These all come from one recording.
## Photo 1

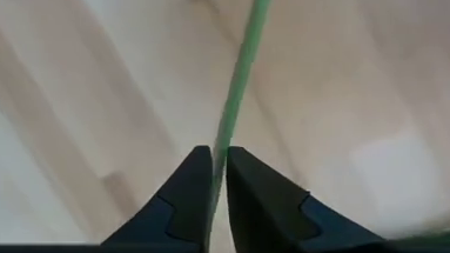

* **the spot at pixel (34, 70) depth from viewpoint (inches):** 6.5
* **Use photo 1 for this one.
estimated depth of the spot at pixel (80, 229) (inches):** 7.6
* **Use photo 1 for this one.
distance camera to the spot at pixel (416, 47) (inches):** 5.5
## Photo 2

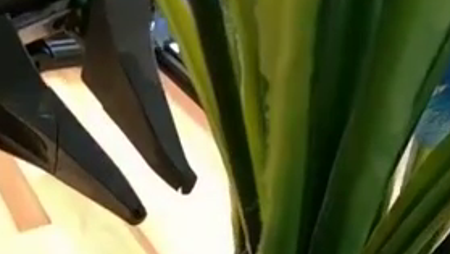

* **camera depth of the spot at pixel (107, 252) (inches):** 13.7
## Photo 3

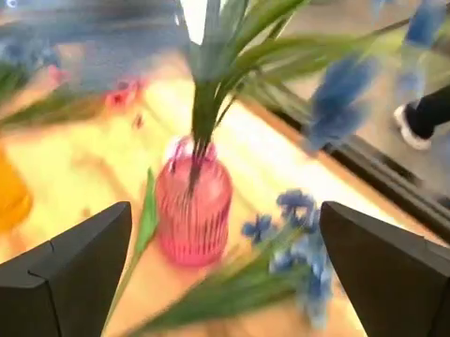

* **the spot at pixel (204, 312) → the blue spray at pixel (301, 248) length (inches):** 3.8
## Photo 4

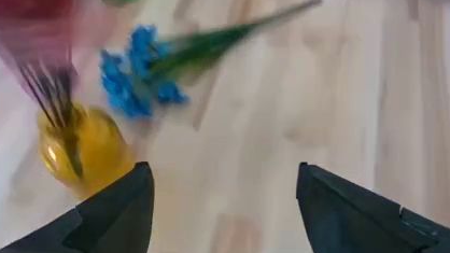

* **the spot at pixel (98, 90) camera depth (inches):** 15.8
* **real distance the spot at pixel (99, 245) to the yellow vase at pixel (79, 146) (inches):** 8.4
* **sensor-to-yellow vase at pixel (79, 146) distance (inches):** 10.1
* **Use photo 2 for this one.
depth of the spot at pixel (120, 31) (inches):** 7.6
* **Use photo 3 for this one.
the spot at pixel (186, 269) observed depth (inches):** 10.9
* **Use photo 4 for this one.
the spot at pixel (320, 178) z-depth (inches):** 3.8
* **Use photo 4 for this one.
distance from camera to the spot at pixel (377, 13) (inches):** 17.9
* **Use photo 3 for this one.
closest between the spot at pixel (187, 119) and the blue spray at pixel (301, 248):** blue spray at pixel (301, 248)
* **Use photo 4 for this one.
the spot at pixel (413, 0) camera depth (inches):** 18.3
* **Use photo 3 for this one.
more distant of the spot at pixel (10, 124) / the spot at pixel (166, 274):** spot at pixel (10, 124)
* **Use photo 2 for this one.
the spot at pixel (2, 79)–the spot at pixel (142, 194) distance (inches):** 9.6
